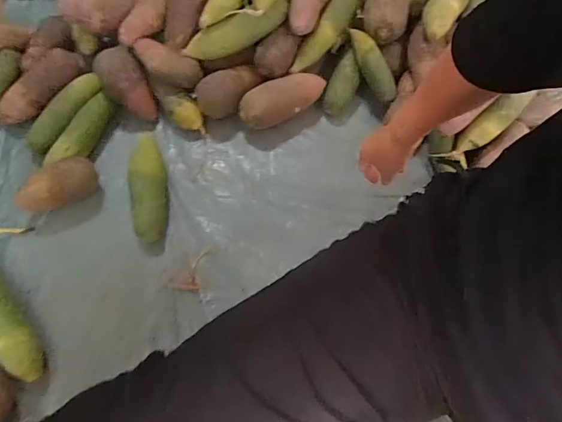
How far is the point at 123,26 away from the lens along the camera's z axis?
28.84 inches

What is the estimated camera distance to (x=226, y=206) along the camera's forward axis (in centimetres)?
71.9

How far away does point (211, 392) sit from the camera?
0.319 m

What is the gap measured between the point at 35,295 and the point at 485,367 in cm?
67.8

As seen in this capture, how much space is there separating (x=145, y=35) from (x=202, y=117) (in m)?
0.187

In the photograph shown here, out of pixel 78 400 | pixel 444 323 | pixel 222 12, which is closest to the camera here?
pixel 444 323

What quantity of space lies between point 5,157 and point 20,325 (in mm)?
321

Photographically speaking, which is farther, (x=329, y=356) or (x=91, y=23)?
(x=91, y=23)

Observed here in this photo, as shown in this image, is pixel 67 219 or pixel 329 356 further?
pixel 67 219

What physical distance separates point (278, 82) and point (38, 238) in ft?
1.655

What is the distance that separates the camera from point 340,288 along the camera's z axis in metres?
0.370

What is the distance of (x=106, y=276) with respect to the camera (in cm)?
70.4

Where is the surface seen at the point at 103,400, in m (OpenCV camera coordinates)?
(-0.174, 0.186, 0.388)

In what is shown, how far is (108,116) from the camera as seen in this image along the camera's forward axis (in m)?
0.747

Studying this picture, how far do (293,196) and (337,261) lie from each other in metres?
0.349

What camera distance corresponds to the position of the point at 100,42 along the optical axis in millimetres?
795

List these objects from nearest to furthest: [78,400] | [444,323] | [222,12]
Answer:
[444,323]
[78,400]
[222,12]

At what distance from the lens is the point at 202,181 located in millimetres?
739

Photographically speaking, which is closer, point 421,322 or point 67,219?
point 421,322

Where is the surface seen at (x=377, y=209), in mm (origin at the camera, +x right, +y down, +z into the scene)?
(177, -3, 726)

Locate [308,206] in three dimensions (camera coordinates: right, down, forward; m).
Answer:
(0.050, -0.008, 0.728)

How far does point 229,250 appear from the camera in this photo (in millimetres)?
694

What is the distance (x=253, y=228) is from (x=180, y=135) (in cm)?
23.5
